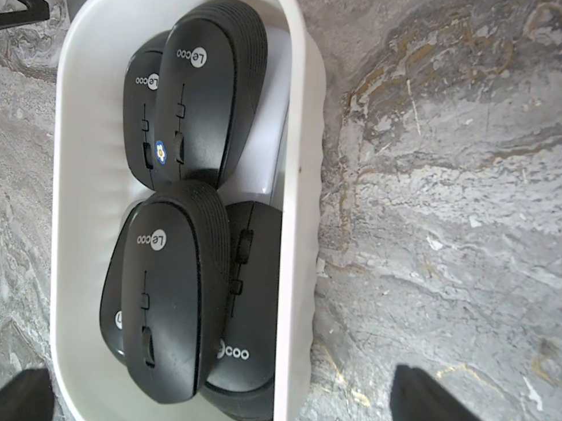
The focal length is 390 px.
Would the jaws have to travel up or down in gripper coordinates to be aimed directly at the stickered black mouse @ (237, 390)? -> down
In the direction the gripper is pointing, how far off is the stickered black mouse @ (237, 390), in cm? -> 5.5
